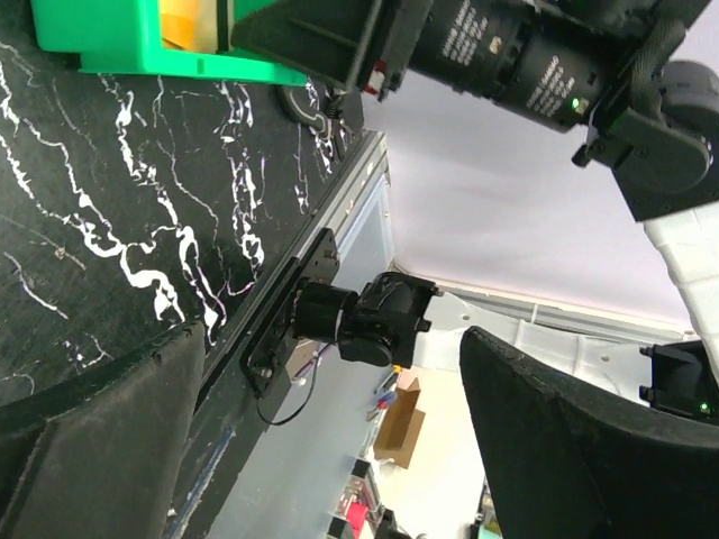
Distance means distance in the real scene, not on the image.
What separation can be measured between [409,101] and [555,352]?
36.3cm

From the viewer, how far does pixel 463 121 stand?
61.9 cm

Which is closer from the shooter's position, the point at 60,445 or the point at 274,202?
the point at 60,445

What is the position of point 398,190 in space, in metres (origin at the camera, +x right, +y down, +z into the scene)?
(0.059, -0.121, 0.750)

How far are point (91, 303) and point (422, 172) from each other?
0.517m

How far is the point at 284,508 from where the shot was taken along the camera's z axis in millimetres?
611

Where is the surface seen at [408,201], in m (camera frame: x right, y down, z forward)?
(0.075, -0.105, 0.758)

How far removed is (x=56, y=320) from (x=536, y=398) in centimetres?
26.4

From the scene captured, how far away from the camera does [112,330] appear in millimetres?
302

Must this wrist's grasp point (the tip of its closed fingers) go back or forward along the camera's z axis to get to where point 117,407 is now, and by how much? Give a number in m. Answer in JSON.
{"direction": "back", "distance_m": 0.060}

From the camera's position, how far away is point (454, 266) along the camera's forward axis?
82.7cm

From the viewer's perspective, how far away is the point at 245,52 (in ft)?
0.934

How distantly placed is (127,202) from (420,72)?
19.5 centimetres

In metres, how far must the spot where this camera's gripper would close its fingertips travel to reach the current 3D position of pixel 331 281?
0.451

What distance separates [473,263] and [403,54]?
1.889ft

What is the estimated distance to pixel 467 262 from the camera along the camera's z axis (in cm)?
80.9

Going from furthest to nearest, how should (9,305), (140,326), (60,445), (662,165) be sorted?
(140,326), (662,165), (9,305), (60,445)

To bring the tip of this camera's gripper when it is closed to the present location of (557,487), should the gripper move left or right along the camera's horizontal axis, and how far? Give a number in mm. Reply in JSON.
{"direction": "right", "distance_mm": 44}

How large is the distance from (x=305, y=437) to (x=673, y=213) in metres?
0.496

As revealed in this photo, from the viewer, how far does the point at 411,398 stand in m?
2.422

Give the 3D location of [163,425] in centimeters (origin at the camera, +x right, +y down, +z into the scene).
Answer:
(-4.7, 3.7, 11.3)

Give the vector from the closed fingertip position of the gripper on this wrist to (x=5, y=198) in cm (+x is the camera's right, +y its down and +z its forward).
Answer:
(-16.2, -5.4, 7.6)

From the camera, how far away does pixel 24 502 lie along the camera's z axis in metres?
0.062

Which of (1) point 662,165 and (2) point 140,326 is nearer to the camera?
(1) point 662,165

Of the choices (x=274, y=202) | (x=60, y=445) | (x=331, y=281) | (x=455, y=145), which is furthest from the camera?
(x=455, y=145)

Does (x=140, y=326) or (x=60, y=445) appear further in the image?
(x=140, y=326)

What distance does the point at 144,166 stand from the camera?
30.3 cm
